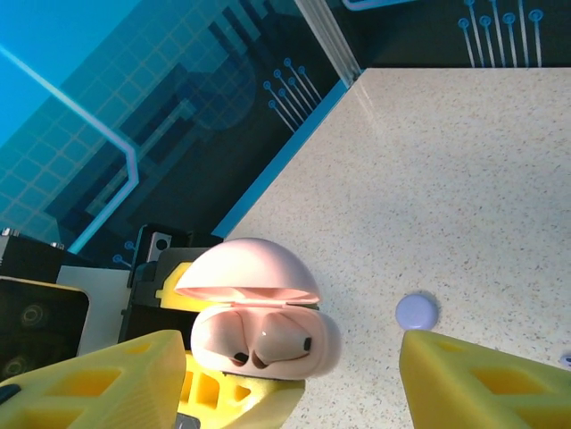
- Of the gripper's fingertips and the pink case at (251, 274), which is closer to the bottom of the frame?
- The gripper's fingertips are nearer the bottom of the frame than the pink case at (251, 274).
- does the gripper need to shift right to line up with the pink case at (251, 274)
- No
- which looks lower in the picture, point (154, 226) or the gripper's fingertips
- In the picture, the gripper's fingertips appear lower than point (154, 226).
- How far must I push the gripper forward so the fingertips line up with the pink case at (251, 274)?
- Still 11 millimetres.
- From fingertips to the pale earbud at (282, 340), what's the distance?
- roughly 5 millimetres
